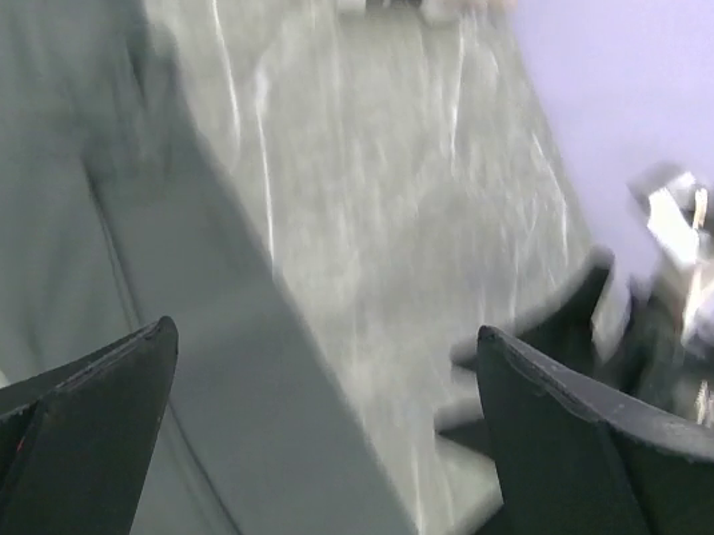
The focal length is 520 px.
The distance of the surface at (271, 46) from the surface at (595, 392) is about 437 millimetres.
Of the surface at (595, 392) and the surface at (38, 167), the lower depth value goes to the surface at (595, 392).
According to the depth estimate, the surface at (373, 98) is 509 millimetres from the camera.
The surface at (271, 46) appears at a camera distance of 456 millimetres.
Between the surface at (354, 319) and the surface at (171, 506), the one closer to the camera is the surface at (171, 506).
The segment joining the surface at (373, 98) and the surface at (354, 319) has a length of 218 millimetres.
